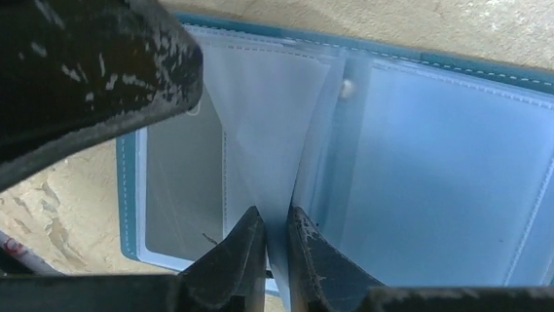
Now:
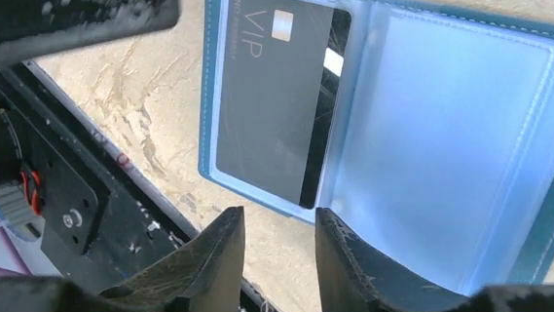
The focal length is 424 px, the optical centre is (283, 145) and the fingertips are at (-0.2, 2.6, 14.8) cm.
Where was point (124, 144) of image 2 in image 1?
[18, 231]
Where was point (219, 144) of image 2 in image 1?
[148, 219]
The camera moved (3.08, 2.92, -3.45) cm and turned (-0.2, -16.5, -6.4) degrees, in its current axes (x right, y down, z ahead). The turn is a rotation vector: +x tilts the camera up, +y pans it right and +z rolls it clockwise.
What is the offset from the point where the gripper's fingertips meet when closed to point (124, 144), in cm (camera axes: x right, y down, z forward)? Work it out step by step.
Match in image 1: (18, 231)
Lens distortion: small
Without the rotation = (18, 231) rotated by (0.2, 16.5, 6.4) degrees = (159, 199)
Parallax in y = 199 − 144 = 55 px
Pixels from centre = 199 − 145 = 54 px
Depth = (focal length × move down − pixels from centre × move ahead) / parallax = (424 × 2.92 − 54 × (-3.45)) / 55 = (1238.08 − (-186.3)) / 55 = 1424.38 / 55 = 25.9 cm
Right of the camera = (x − centre x) × depth / focal length = (124 − 283) × 25.9 / 424 = -9.7 cm
Down from the camera = (y − centre y) × depth / focal length = (144 − 145) × 25.9 / 424 = -0.1 cm
From the fingertips = (right, down, depth) − fingertips = (-9.7, -0.1, 25.9) − (-0.2, 2.6, 14.8) = (-9.5, -2.7, 11.1) cm
Is that point where the fingertips would close? no
